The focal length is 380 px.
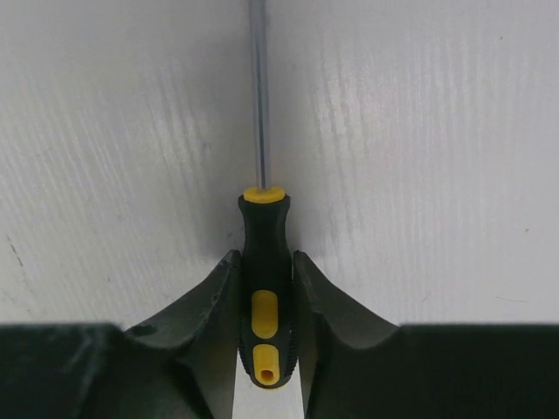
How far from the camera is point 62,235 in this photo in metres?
0.143

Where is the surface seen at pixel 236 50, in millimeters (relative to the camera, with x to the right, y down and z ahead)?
(-14, -50, 119)

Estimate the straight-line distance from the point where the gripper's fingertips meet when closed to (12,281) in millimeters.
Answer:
105

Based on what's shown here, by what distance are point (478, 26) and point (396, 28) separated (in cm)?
2.6

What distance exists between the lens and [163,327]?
7.4cm

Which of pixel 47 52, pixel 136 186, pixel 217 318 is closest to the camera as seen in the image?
pixel 217 318

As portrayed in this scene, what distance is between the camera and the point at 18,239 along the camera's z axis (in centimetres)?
14.3

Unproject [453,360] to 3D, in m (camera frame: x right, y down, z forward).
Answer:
(0.015, 0.013, 0.032)

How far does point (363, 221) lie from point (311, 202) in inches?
0.89

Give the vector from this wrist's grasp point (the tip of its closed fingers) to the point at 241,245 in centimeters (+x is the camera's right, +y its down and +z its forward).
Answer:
(-1.1, -0.5, 0.0)

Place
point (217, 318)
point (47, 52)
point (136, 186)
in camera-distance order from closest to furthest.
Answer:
point (217, 318) → point (47, 52) → point (136, 186)

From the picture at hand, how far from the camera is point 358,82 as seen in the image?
125 mm

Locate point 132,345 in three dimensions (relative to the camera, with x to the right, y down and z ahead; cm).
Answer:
(-1.6, 1.5, 4.0)

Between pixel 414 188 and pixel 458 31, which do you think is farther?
pixel 414 188

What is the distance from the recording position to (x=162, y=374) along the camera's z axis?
49 mm

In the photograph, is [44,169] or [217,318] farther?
[44,169]

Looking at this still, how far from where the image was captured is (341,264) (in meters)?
0.156

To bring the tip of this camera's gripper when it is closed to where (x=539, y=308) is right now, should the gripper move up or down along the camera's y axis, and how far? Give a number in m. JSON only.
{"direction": "down", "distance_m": 0.026}

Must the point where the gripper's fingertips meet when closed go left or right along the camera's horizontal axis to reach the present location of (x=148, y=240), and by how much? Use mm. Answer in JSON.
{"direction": "left", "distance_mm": 47}

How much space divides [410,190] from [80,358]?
0.131 metres

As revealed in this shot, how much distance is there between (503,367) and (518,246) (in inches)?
5.84

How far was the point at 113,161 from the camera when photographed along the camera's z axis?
0.132 metres

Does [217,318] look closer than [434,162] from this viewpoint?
Yes

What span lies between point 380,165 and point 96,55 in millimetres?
102

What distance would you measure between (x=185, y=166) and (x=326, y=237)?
2.38 inches

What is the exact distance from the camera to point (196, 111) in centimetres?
12.6

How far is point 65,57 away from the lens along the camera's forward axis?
0.383 ft
